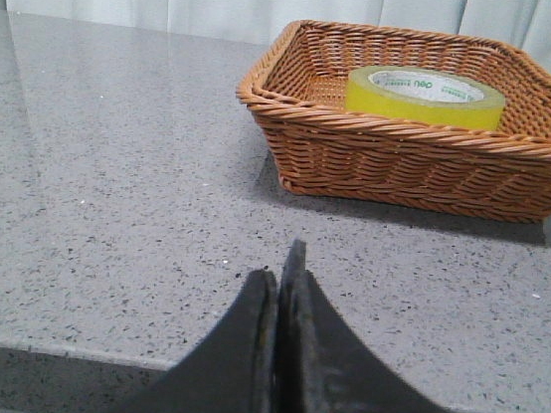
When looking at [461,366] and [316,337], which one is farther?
[461,366]

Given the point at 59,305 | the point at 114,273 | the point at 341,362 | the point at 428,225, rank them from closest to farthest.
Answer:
the point at 341,362, the point at 59,305, the point at 114,273, the point at 428,225

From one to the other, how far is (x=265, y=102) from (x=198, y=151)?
114mm

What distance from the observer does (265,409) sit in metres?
0.076

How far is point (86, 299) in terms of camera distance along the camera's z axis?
21.7cm

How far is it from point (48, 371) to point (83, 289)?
4.0 centimetres

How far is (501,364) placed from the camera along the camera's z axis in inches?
8.07

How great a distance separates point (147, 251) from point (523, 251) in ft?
0.702

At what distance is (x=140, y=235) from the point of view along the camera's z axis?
10.40 inches

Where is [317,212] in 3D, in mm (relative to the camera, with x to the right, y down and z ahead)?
(26, 4, 303)

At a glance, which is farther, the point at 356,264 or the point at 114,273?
the point at 356,264

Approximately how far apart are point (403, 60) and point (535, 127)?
0.209 m

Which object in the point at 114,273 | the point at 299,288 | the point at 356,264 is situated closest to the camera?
the point at 299,288

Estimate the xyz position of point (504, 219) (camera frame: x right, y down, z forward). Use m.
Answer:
(0.147, 0.008, 0.313)

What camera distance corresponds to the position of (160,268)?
0.241m

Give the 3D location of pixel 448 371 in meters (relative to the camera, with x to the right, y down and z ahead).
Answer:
(0.070, 0.067, 0.199)

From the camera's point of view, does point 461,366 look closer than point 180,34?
Yes

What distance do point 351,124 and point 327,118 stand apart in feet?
0.043

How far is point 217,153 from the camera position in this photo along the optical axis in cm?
36.8

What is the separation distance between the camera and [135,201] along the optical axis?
295 millimetres

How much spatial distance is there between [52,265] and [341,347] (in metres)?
0.193

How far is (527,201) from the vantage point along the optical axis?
294mm

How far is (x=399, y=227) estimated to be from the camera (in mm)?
297
